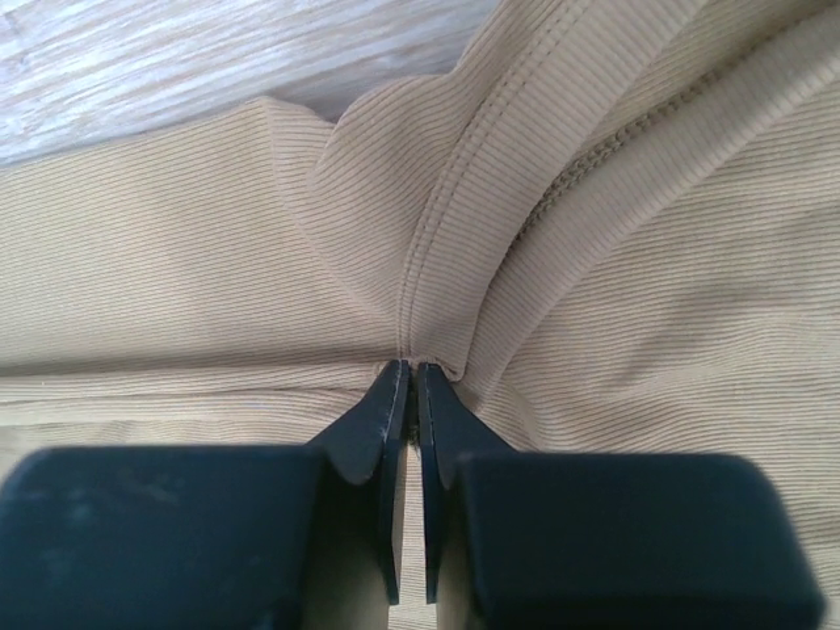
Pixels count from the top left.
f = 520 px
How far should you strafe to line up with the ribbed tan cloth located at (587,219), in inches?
Right: 1.7 inches.
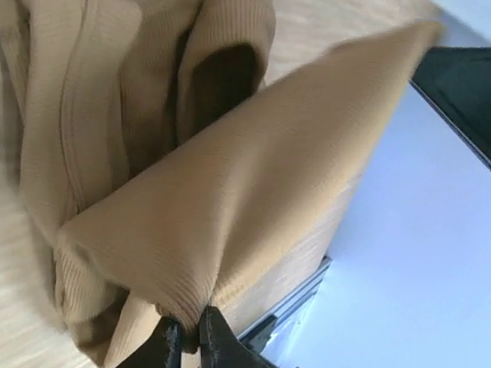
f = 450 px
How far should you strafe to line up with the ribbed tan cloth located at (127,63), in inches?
Left: 1.1 inches.
